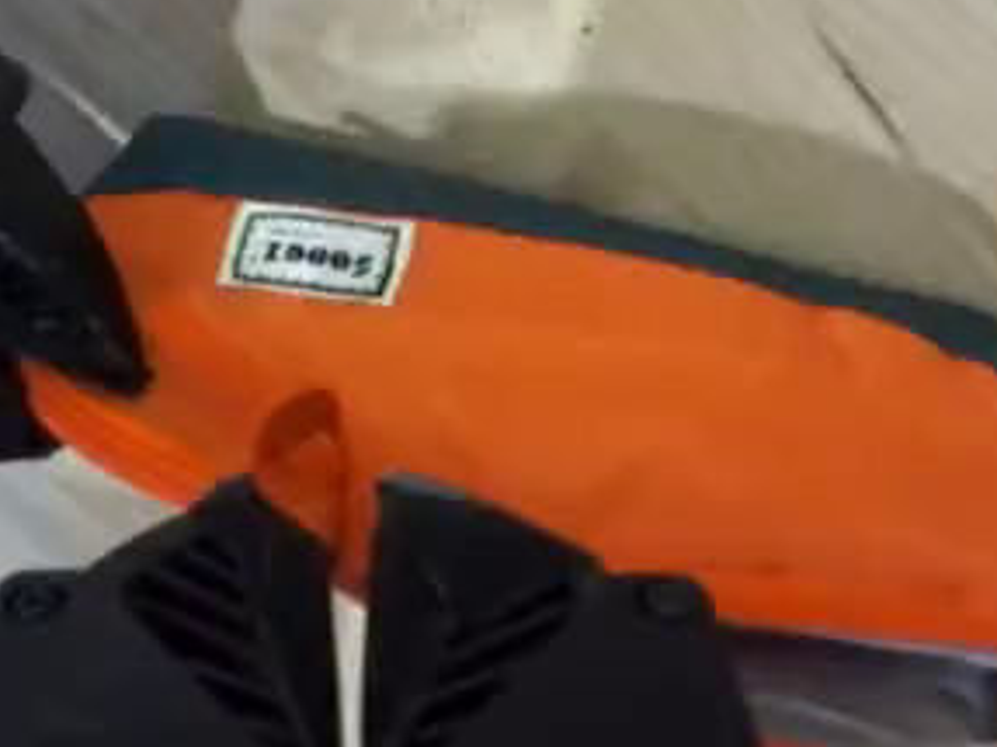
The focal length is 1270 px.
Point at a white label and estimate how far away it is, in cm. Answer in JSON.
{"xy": [300, 251], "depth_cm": 25.7}
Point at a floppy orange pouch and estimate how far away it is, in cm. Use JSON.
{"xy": [769, 425], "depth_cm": 22.1}
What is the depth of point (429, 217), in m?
0.264
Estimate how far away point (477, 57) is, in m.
0.274
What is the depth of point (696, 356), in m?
0.225
